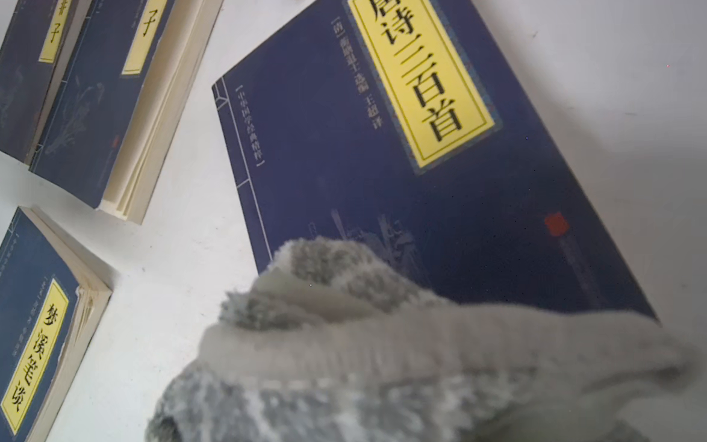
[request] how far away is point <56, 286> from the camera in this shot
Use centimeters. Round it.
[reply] 23
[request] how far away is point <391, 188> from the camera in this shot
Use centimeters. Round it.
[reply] 18
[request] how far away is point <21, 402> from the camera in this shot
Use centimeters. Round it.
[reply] 22
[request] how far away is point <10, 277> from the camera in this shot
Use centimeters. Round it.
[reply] 26
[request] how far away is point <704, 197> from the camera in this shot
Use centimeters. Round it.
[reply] 15
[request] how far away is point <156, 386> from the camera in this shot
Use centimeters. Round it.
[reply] 20
